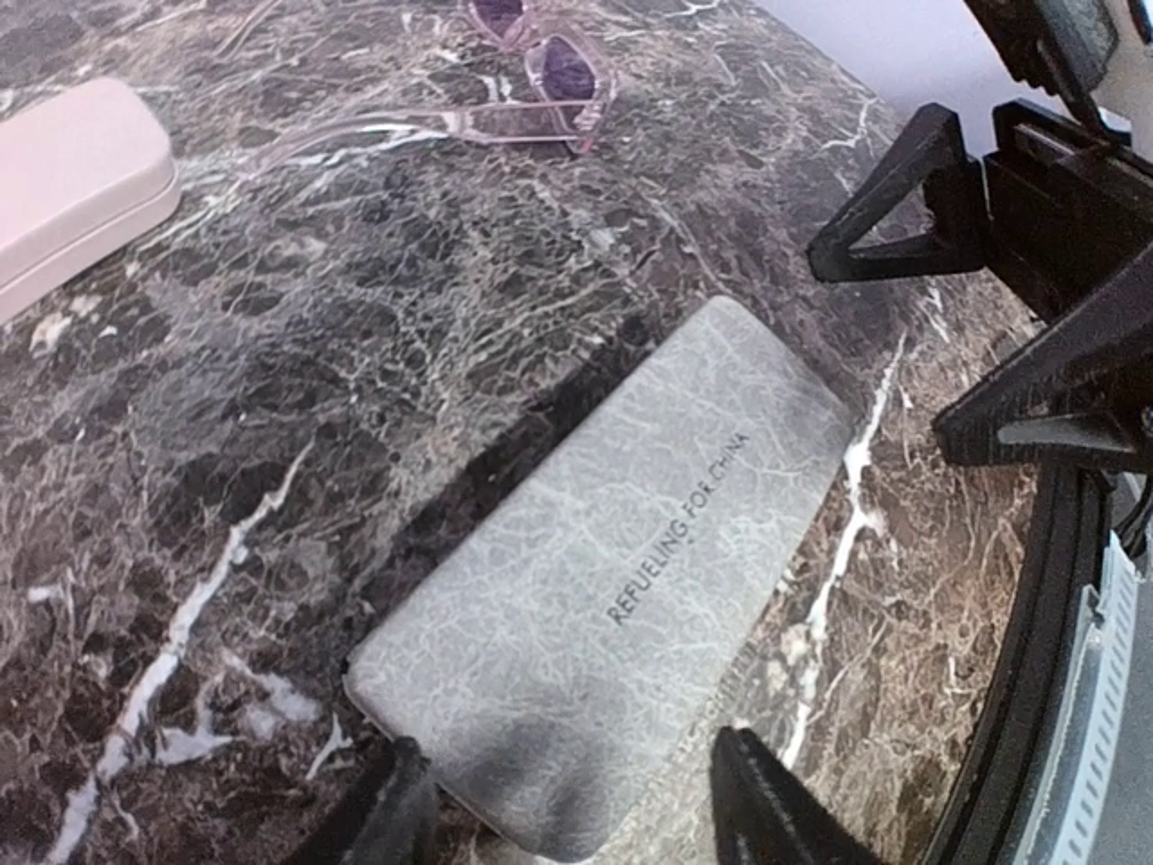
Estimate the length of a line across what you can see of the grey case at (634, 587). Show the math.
True size ~ 6.4 cm
Opposite edges: (525, 481), (723, 673)
Apparent size = sqrt((723 - 525)**2 + (673 - 481)**2) = 276 px
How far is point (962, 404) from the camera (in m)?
0.124
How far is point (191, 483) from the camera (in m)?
0.145
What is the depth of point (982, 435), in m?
0.124
